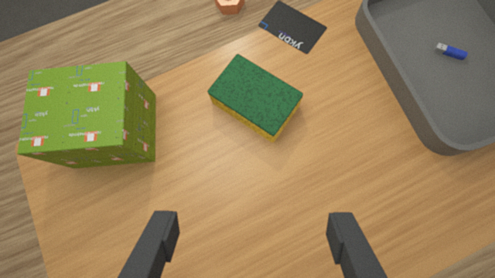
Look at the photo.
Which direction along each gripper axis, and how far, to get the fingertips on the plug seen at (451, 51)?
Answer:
right by 26.1 cm, up by 3.3 cm and forward by 29.0 cm
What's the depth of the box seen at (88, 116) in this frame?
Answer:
29.0 cm
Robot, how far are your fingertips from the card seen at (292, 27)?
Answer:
34.9 cm
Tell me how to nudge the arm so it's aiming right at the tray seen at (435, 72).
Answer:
right by 24.2 cm and up by 0.7 cm
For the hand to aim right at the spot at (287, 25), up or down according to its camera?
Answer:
up
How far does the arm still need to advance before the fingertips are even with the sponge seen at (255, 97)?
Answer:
23.0 cm
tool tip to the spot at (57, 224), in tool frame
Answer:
left by 24.2 cm, down by 15.8 cm and forward by 16.6 cm
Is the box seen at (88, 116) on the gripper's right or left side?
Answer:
left
